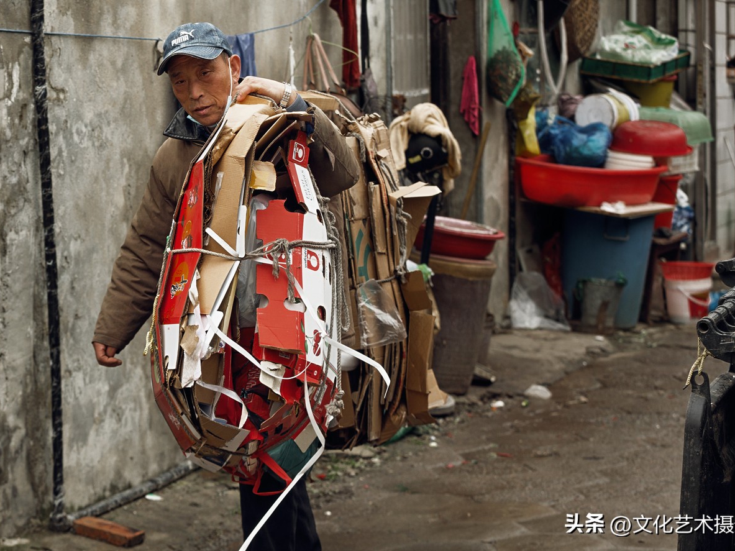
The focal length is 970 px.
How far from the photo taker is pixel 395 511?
4367 millimetres

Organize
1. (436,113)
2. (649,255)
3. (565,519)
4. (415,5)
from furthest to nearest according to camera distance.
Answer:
(649,255) > (415,5) > (436,113) > (565,519)

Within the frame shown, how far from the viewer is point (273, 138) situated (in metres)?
2.71

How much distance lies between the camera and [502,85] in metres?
7.38

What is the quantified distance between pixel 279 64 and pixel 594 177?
345cm

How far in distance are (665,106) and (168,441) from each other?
22.0 ft

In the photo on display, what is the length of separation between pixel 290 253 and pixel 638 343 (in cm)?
571

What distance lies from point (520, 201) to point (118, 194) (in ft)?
15.5

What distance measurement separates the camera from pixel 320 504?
4.47 m

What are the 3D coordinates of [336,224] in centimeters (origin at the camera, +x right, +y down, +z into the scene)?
(-10, -16, 312)

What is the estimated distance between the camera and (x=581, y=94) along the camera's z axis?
9452 mm

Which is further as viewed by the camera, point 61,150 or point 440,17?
point 440,17

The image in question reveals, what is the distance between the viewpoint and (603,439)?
5367 millimetres

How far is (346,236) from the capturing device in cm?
337

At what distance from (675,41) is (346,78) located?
5107 mm

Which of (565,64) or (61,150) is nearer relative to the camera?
(61,150)

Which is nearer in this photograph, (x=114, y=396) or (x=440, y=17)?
(x=114, y=396)

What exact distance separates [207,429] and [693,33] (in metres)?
9.41

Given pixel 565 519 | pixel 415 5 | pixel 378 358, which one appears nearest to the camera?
pixel 378 358

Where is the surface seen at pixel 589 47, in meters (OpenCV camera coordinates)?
(2.11, -2.17, 9.19)

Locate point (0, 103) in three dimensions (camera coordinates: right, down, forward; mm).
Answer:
(-1360, -637, 3577)

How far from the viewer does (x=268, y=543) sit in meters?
3.09

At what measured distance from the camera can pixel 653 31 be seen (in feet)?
31.2
